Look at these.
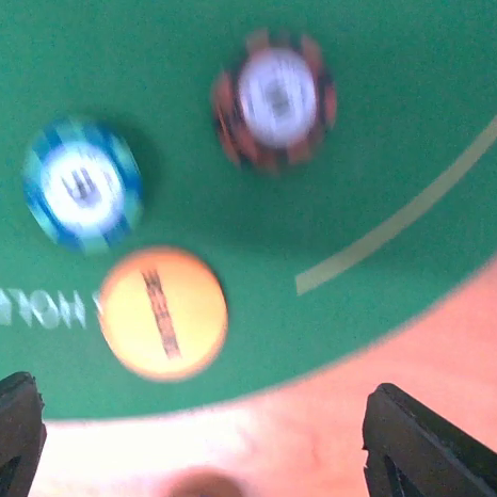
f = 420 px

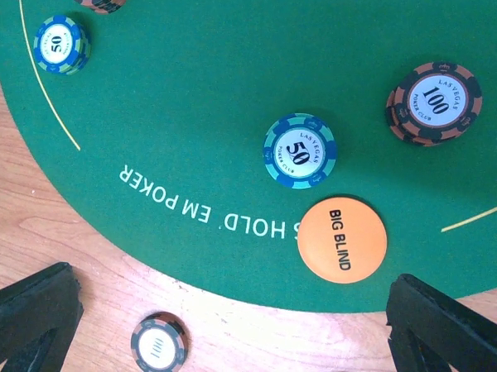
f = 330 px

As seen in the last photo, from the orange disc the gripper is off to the left.
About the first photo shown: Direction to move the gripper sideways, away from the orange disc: right.
